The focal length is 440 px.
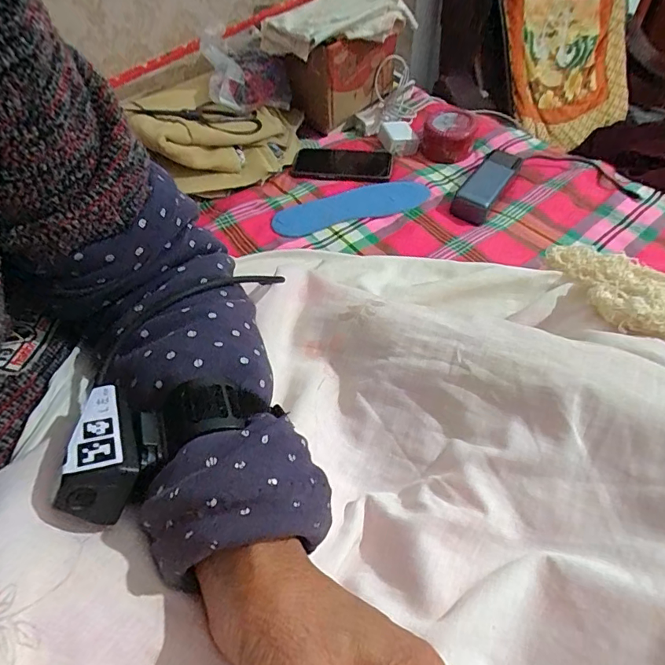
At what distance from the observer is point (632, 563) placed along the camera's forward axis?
9.17 inches

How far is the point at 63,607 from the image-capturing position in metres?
0.173

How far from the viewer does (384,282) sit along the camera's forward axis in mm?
513

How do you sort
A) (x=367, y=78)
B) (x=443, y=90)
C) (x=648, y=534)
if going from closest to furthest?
(x=648, y=534) → (x=367, y=78) → (x=443, y=90)

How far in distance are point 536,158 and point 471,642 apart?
0.728m

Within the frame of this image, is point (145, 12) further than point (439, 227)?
Yes

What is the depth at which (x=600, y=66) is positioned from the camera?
115.4 cm

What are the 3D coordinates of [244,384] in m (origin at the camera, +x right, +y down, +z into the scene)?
(-0.048, 0.028, 0.242)

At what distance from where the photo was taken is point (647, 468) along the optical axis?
0.255m

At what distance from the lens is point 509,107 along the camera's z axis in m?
1.150

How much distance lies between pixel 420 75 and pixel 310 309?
0.967 m

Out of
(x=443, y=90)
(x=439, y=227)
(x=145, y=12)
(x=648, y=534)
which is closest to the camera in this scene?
(x=648, y=534)

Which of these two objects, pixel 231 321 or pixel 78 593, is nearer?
pixel 78 593

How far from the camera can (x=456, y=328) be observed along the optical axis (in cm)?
33.3

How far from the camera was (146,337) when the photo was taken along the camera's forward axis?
26.3 centimetres

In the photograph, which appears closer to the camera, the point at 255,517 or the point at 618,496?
the point at 255,517

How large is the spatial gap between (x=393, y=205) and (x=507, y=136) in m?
0.276

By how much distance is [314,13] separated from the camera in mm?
765

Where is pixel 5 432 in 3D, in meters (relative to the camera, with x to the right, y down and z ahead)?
(-0.177, 0.054, 0.240)

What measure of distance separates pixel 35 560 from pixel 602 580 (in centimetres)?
26.6

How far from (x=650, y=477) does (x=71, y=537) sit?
303 mm

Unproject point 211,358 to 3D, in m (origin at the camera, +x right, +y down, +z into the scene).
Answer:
(-0.067, 0.015, 0.246)

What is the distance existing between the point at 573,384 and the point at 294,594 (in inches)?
8.30
